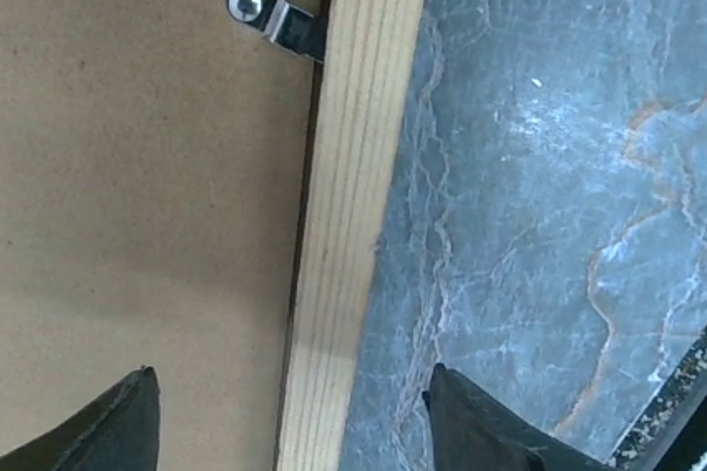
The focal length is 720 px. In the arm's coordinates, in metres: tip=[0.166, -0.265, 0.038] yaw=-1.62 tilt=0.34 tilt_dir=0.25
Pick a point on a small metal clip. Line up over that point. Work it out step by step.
Small metal clip: pixel (256, 4)
Spot straight below the gripper: (301, 351)
Offset right in the picture ~ -0.009 m
Offset up in the picture ~ 0.071 m
Picture right, in the arm's axes = (cos(yaw), sin(yaw)) = (cos(-1.62), sin(-1.62)) = (-0.049, -0.999)
Picture up, in the arm's axes = (-sin(yaw), cos(yaw)) = (0.999, -0.049)
Move = offset right * picture right + offset up * picture up = -0.009 * (-0.049, -0.999) + 0.071 * (0.999, -0.049) = (0.071, 0.006) m
Target = tip + move = (0.166, -0.265) + (0.071, 0.006) = (0.237, -0.259) m
Length of the move = sqrt(0.071**2 + 0.006**2) = 0.071 m
Lined up already (within 0.02 m)? 0.071 >= 0.02, so no
